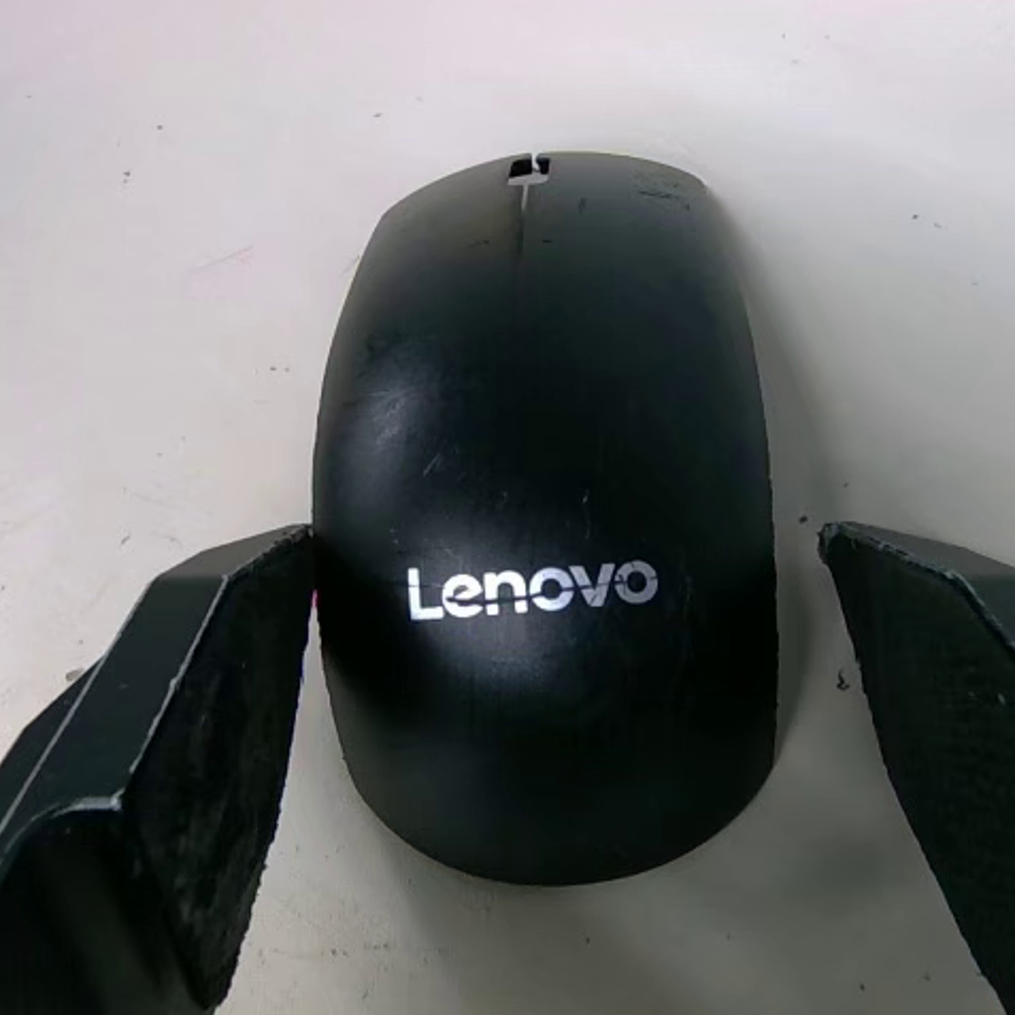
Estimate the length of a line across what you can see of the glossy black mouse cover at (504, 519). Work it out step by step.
Physical size ~ 5.3 cm
Edges: (315, 527), (768, 510)
Size in pixels = sqrt((768 - 315)**2 + (527 - 510)**2) = 453 px
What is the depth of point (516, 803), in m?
0.085
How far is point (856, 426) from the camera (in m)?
0.113
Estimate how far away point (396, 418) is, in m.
0.099
